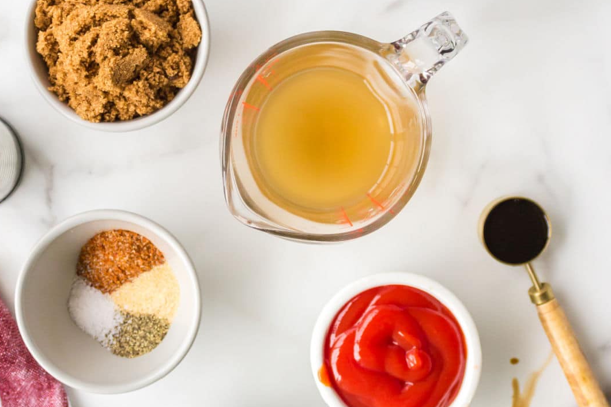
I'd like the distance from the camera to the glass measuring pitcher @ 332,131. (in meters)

0.48 m

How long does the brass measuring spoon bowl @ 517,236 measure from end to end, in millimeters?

54 mm

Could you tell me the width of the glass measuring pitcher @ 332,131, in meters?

0.10 m

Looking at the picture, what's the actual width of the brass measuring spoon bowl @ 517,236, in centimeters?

3 cm

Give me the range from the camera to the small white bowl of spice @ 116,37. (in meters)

0.43 m

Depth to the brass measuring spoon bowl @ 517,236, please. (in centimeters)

49 cm

